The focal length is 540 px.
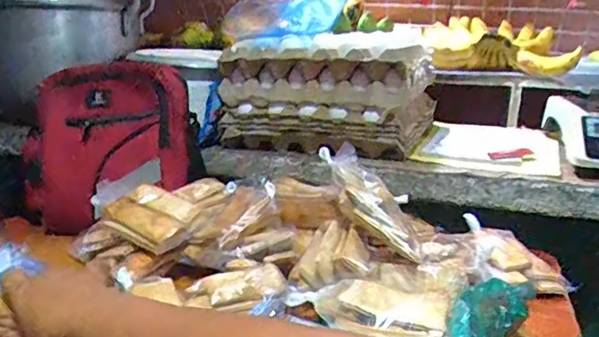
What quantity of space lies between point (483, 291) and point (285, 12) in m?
0.502

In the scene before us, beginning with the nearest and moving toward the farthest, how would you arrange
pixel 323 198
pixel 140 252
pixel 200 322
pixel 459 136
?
pixel 200 322
pixel 140 252
pixel 323 198
pixel 459 136

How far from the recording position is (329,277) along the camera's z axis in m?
0.547

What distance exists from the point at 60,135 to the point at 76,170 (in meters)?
0.055

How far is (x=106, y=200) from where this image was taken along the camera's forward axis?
639mm

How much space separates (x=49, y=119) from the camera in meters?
0.777

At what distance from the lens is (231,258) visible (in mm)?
563

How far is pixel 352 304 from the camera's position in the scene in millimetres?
479

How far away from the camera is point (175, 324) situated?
376 mm

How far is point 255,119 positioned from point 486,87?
1.391ft

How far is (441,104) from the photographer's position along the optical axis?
100.0cm

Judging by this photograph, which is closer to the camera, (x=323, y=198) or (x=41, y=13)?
(x=323, y=198)

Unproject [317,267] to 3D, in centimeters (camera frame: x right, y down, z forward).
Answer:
(1.8, 9.9, 54.3)

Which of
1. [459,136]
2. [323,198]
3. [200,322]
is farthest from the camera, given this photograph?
[459,136]

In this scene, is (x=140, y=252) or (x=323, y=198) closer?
(x=140, y=252)

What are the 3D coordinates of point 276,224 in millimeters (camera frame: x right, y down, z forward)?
(-27, 67, 654)

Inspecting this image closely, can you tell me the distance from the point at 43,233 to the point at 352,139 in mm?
482

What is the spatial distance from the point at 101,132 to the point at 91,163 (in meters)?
0.050

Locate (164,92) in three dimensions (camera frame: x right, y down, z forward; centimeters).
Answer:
(-18.6, -10.5, 75.1)

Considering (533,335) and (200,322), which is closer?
(200,322)

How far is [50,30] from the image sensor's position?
0.962 m

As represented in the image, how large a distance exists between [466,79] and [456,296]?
0.539m

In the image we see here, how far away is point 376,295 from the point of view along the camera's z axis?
1.608ft
